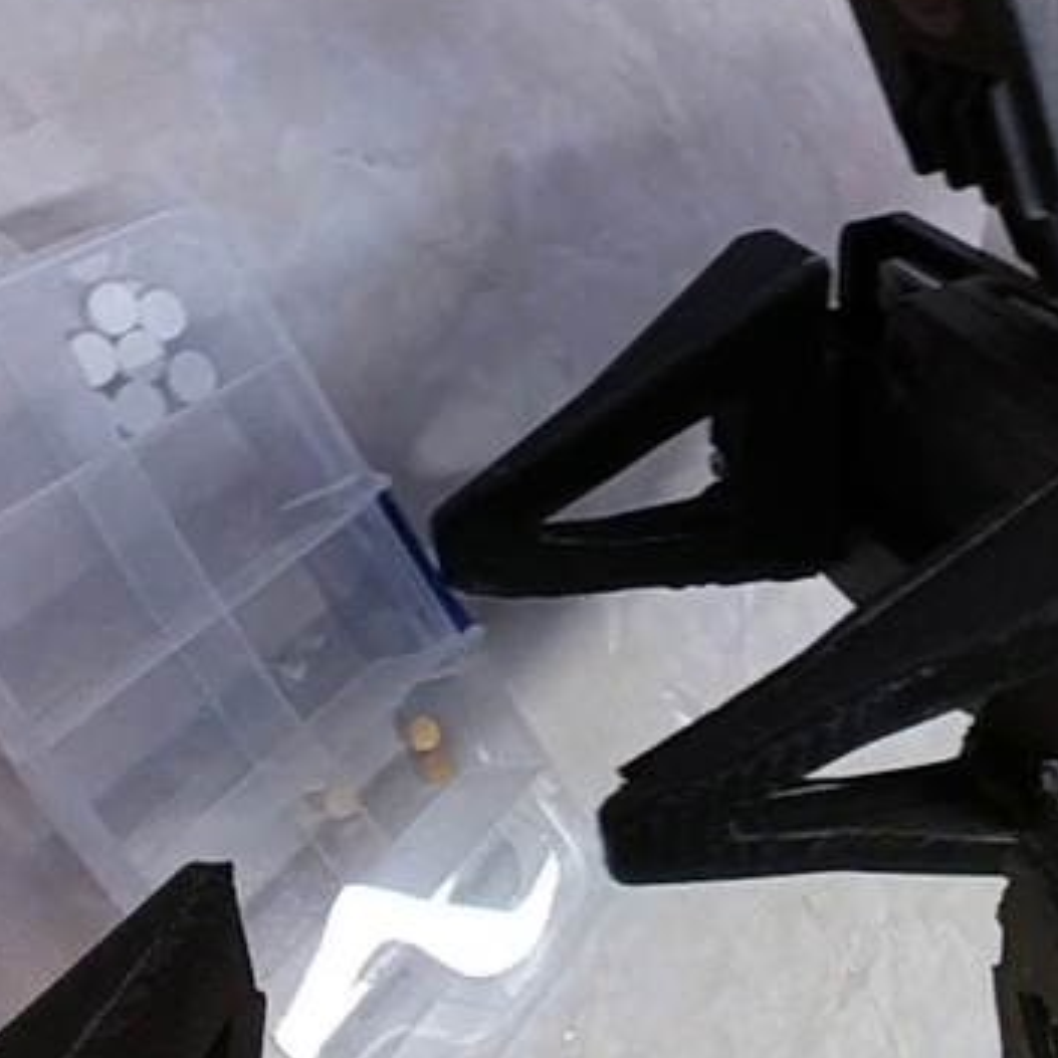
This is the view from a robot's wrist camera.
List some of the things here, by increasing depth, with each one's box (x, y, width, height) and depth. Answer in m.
- white round pill: [69, 332, 52, 57], 0.149 m
- white round pill: [112, 383, 54, 54], 0.152 m
- white round pill: [84, 280, 55, 58], 0.154 m
- white round pill: [115, 329, 51, 54], 0.155 m
- white round pill: [139, 289, 48, 55], 0.161 m
- white round pill: [166, 350, 51, 54], 0.161 m
- brown pill: [404, 714, 39, 43], 0.171 m

